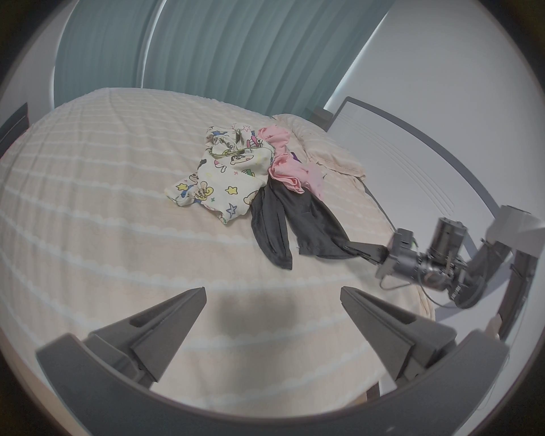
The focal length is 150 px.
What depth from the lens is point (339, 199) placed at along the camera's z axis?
0.541 metres

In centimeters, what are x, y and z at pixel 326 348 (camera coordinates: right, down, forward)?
(8.9, 21.7, 18.3)

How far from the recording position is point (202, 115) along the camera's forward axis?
22.18 inches

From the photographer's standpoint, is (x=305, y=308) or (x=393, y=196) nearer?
(x=305, y=308)

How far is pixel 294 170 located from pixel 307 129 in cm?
59.5

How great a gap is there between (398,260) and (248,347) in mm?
266

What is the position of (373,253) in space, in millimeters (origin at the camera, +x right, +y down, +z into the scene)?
(188, 68, 238)

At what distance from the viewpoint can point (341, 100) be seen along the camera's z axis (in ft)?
3.381

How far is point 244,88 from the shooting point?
3.474 feet

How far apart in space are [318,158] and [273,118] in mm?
632

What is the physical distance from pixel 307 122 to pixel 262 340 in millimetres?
1244

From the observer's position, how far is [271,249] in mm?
263

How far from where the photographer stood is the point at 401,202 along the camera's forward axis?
0.563 m

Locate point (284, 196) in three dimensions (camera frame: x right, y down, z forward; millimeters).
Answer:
(28, -52, 347)

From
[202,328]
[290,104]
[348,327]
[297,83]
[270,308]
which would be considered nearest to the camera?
[202,328]

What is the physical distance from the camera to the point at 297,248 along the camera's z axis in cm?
30.0

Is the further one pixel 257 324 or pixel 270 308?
pixel 270 308

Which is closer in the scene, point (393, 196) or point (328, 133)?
point (393, 196)

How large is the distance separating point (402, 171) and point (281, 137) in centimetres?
66.4

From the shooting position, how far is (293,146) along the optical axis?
26.26 inches

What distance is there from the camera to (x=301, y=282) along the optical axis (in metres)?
0.251

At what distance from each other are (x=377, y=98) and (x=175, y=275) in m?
1.358

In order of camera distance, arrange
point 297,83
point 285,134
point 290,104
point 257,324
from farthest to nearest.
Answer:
point 290,104, point 297,83, point 285,134, point 257,324
